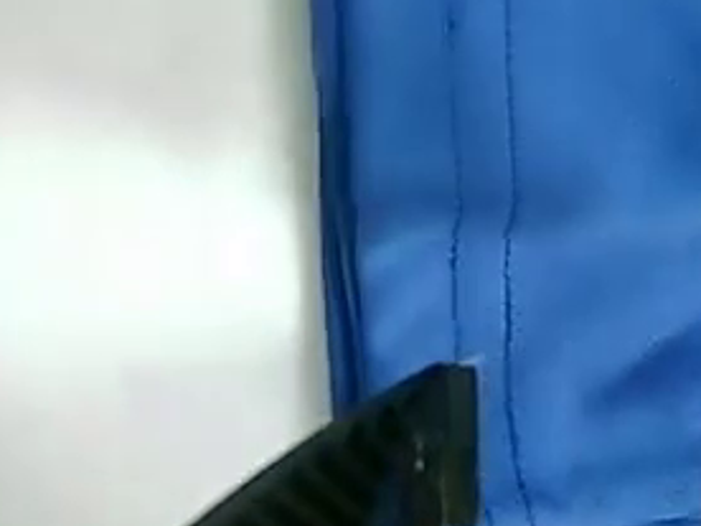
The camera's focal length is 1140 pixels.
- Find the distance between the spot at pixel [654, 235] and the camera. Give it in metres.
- 0.154 m
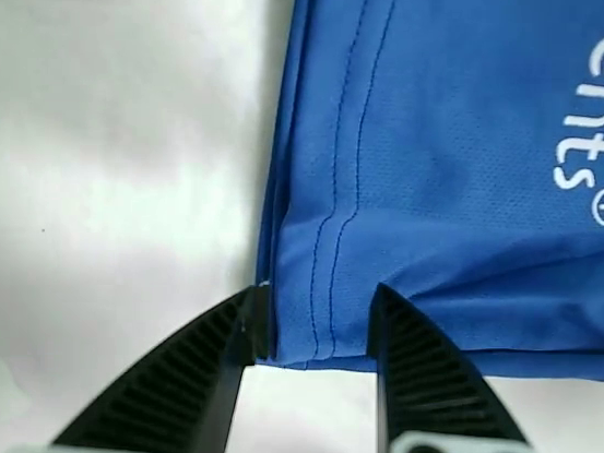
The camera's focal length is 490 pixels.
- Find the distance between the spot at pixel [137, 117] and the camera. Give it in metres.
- 0.141 m
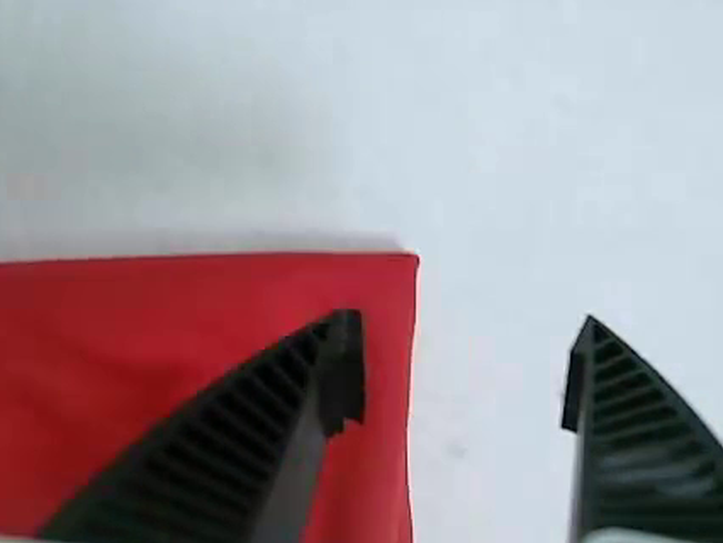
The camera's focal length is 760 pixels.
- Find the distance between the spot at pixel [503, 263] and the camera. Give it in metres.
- 0.204 m
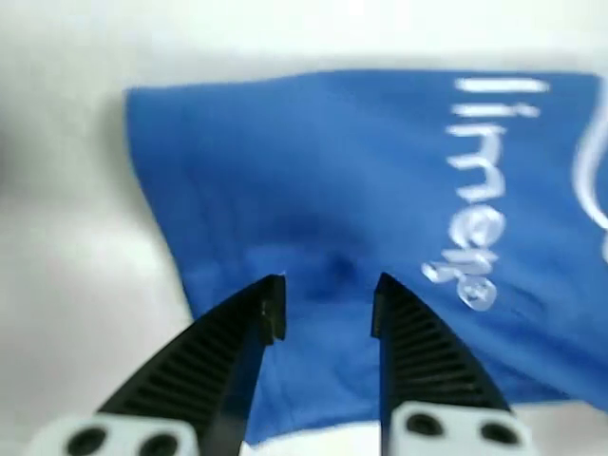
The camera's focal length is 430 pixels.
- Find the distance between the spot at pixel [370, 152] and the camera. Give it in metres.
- 0.123 m
